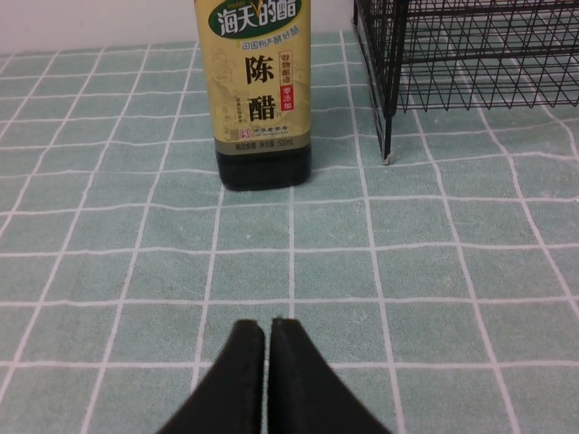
In three-dimensional space, how far apart are pixel (31, 143) and pixel (336, 413)? Reply in plain English.
Taking depth into account, pixel (31, 143) and pixel (336, 413) are 41.3 centimeters apart.

In three-dimensional space, how far apart are pixel (404, 132) and pixel (97, 246)? Reply in plain English.
Taking depth into account, pixel (404, 132) and pixel (97, 246) are 24.0 centimeters apart.

In three-dimensional space, how far apart are pixel (356, 92) and pixel (269, 212)? Reply in plain English.
Taking depth into account, pixel (356, 92) and pixel (269, 212) are 16.8 centimeters apart.

Which has the lower depth value, pixel (97, 246) or pixel (336, 413)? Reply in plain English.
Looking at pixel (97, 246) and pixel (336, 413), what sits nearer the lens is pixel (336, 413).

Please report the distance between the lens and pixel (269, 212). Reply in plain English.
Relative to the camera, pixel (269, 212) sits at a depth of 35.5 centimeters.

i need the depth for pixel (288, 282)
Reply in plain English.
The range from the camera to pixel (288, 282) is 30.9 centimeters.

